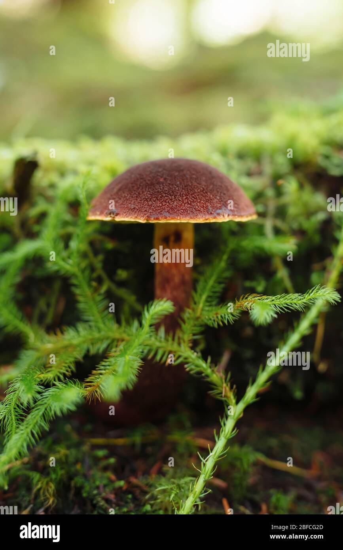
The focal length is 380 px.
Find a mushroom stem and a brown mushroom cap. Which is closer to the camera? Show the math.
Mushroom stem: at (173, 268), depth ≈ 15.1 cm
Brown mushroom cap: at (172, 194), depth ≈ 12.2 cm
Compare the depths: 12.2 < 15.1
Closer: brown mushroom cap
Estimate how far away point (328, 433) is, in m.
0.18
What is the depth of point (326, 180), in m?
0.18
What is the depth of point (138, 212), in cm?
12.0
